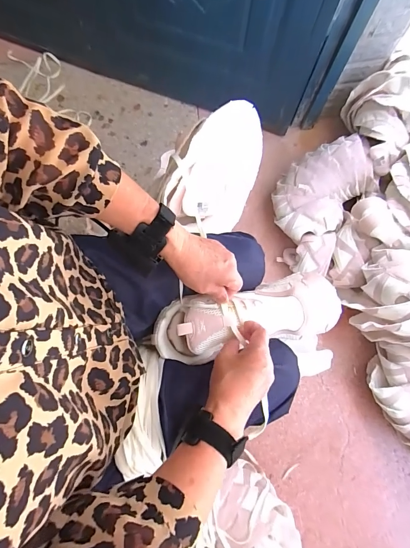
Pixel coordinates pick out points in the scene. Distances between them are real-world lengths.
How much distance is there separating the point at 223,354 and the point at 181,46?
0.834 metres

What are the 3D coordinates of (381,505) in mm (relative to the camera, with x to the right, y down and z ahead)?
(441, 581, 784)

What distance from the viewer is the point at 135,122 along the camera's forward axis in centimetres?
101.7

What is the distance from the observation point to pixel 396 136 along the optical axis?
83.1 cm

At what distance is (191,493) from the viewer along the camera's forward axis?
10.48 inches

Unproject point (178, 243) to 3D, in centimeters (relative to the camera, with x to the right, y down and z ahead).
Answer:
(-3.0, -3.3, 34.5)

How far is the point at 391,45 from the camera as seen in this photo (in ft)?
2.713

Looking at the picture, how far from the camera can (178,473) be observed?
0.278 metres

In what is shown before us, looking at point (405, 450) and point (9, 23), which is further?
point (9, 23)

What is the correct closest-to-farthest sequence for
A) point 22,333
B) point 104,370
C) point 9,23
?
1. point 22,333
2. point 104,370
3. point 9,23

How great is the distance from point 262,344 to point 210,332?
86 mm

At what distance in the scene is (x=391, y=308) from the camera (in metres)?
0.684

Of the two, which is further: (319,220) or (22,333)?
(319,220)

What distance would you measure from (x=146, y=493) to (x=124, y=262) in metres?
0.261

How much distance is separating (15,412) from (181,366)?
0.945ft

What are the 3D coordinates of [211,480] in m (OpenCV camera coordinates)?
(0.005, 0.189, 0.282)

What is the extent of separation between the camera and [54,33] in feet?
3.128

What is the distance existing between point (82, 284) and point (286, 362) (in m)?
0.307

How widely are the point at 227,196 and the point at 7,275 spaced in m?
0.427

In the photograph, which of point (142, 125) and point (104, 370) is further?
point (142, 125)

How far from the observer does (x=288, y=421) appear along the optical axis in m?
0.800

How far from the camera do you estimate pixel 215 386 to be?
34.1cm

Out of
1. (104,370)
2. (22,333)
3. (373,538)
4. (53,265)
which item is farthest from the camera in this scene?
(373,538)
